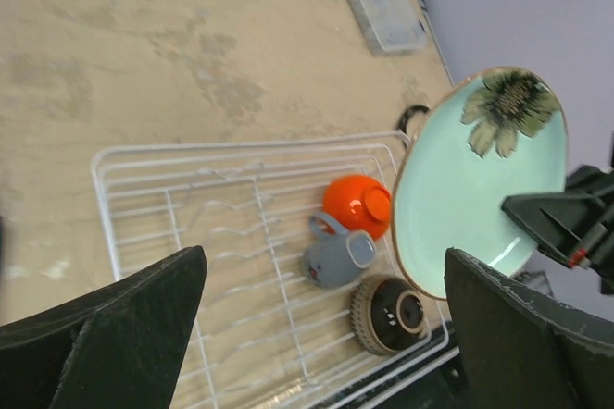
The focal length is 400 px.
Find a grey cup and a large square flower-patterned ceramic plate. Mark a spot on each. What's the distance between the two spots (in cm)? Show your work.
Grey cup: at (339, 256), depth ≈ 47.1 cm
Large square flower-patterned ceramic plate: at (486, 154), depth ≈ 33.8 cm
Gap across the image ≈ 16.7 cm
Depth gap = 47.1 - 33.8 = 13.3 cm
Distance = √(gap across the image² + depth gap²) = √(16.7² + 13.3²) = 21.3 cm
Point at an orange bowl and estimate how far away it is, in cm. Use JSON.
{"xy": [358, 200], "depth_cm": 54.2}
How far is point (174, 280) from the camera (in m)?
0.120
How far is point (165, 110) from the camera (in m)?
0.504
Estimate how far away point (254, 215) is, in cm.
53.2
